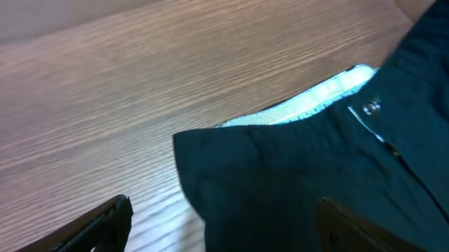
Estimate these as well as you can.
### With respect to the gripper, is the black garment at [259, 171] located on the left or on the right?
right

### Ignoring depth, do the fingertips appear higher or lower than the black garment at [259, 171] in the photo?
lower

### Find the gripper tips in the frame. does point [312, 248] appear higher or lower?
lower

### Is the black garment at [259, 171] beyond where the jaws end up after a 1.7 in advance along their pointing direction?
yes

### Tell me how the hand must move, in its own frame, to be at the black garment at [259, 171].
right 1.3 in, down 2.2 in, forward 4.0 in

